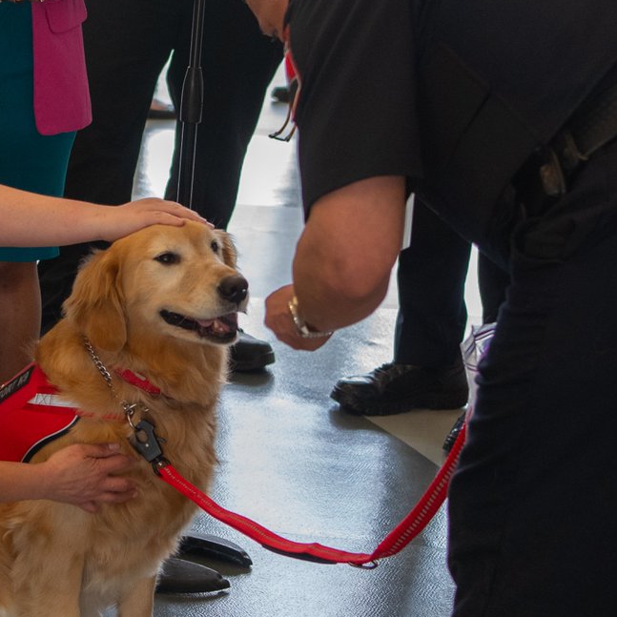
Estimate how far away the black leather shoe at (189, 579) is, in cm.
223.2
